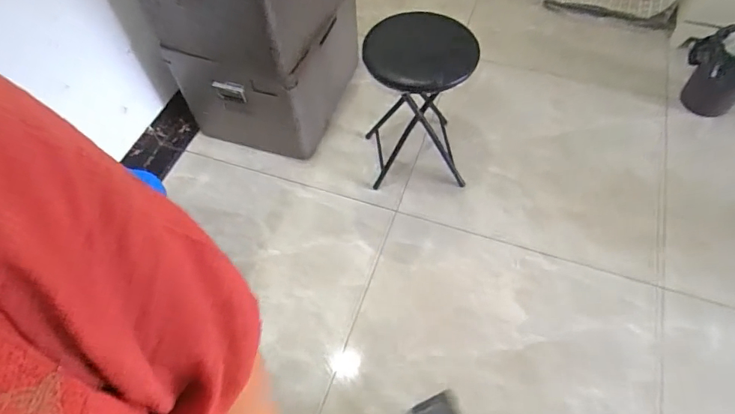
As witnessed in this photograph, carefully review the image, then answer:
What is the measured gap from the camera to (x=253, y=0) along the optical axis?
101.4 cm

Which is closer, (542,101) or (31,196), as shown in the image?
(31,196)

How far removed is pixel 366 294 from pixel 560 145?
831 millimetres

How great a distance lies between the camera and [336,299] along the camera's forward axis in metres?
1.277

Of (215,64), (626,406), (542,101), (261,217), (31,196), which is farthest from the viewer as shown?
(542,101)

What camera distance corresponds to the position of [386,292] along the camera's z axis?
128.5 cm

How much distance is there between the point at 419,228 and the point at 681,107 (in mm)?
1156

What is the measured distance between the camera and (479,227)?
4.544 feet

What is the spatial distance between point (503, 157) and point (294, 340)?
0.894 m

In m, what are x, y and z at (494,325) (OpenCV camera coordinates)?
(0.342, 0.319, 1.211)

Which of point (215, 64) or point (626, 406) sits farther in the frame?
point (215, 64)

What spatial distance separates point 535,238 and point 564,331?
0.287 m

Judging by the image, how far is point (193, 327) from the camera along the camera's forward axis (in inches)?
10.20

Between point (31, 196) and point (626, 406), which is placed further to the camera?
point (626, 406)

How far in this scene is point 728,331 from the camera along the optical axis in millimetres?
1205

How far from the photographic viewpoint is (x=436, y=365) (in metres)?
1.172

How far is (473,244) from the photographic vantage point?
1358mm

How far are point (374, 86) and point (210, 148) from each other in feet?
2.036

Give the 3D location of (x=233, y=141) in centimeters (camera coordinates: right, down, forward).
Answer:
(-46.4, -22.6, 154.9)

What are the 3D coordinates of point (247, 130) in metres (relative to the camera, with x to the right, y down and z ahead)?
(-0.398, -0.252, 1.486)

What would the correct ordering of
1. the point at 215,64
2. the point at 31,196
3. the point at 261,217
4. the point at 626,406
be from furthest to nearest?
1. the point at 261,217
2. the point at 215,64
3. the point at 626,406
4. the point at 31,196

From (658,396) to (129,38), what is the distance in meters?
1.747

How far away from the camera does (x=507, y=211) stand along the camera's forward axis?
1412mm
